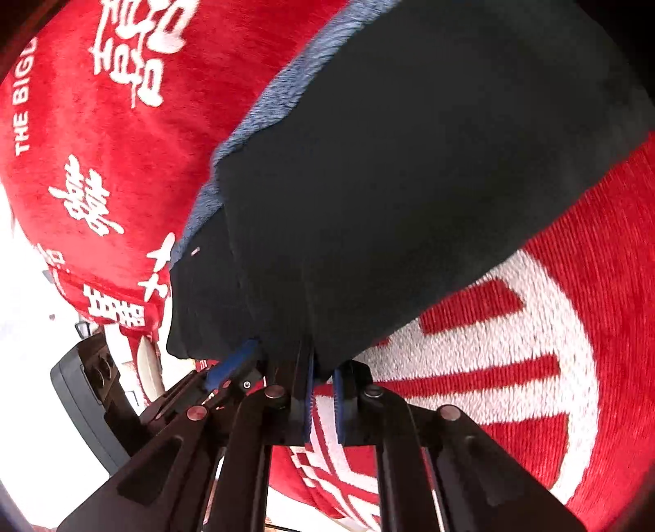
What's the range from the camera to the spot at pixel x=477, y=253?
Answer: 8.7 centimetres
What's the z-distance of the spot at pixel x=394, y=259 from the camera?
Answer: 11.1 centimetres
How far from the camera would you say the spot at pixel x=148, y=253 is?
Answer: 50.7 centimetres
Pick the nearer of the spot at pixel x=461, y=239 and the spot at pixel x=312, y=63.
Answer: the spot at pixel x=461, y=239
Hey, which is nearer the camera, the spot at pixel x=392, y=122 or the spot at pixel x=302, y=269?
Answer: the spot at pixel x=392, y=122
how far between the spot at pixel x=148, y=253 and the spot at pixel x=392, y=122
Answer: 60.9 centimetres
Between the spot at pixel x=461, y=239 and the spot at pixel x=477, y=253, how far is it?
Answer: 0.9 centimetres
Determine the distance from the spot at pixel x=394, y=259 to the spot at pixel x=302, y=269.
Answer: 6.1 centimetres
